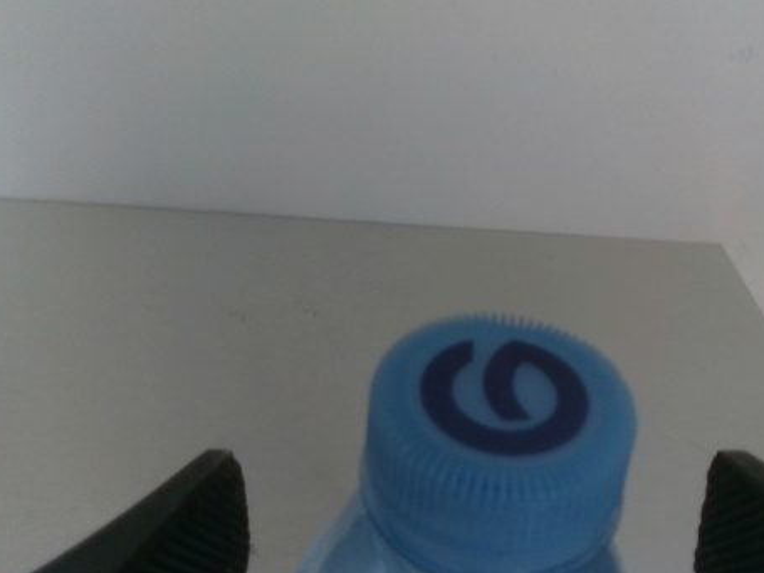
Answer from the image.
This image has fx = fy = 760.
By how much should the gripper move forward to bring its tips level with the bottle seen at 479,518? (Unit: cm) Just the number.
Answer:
11.6
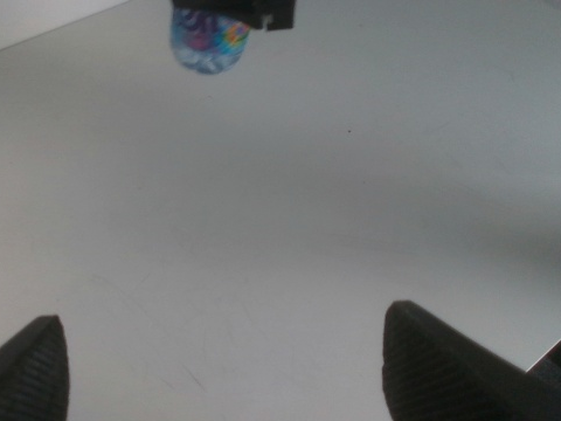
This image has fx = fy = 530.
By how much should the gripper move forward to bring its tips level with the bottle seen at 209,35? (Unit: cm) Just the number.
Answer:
31.9
